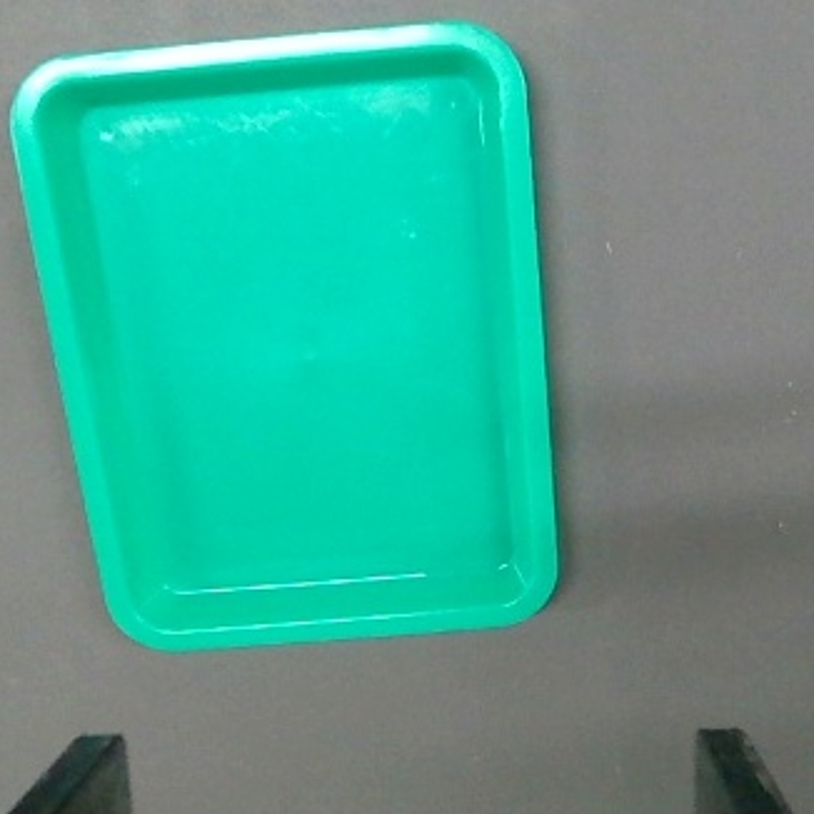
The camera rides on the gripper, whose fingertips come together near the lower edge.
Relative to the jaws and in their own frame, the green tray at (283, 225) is 0.10 metres to the left, 0.14 metres up and 0.38 metres forward.
